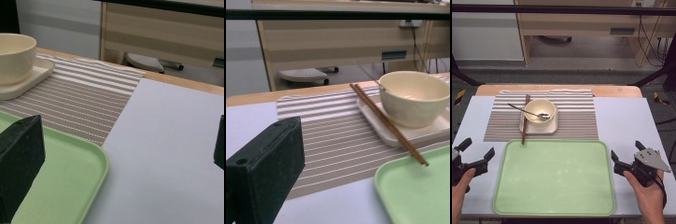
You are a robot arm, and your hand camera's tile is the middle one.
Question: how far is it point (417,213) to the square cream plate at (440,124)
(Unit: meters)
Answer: 0.186 m.

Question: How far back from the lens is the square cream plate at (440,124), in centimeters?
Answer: 34.5 cm.

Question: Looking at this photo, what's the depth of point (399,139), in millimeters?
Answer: 282 mm.

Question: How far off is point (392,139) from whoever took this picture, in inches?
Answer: 11.5 in.

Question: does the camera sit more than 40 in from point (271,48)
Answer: Yes.

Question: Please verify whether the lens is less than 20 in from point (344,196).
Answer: Yes.

